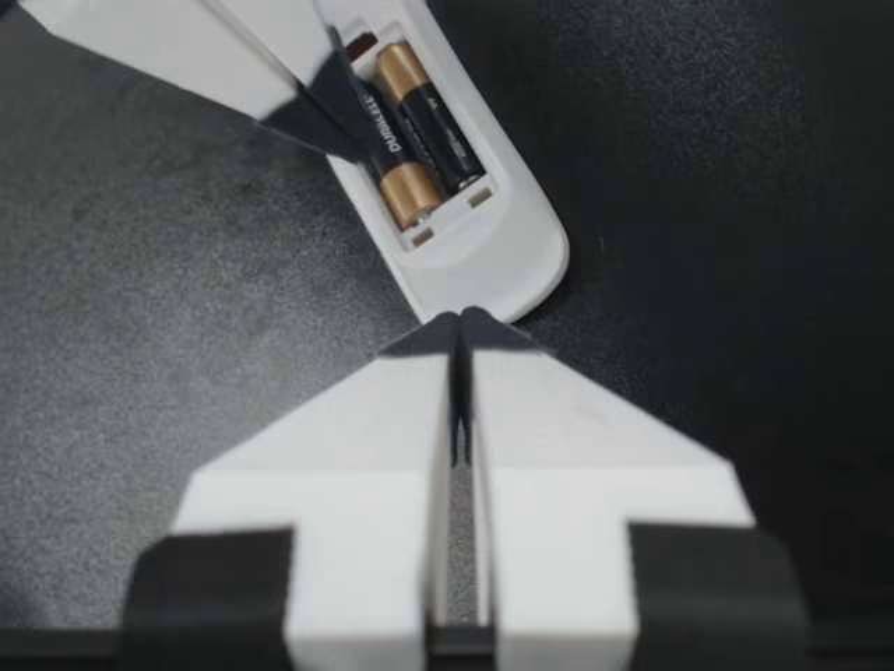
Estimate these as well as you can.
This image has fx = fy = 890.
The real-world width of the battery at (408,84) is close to 0.4 inches.
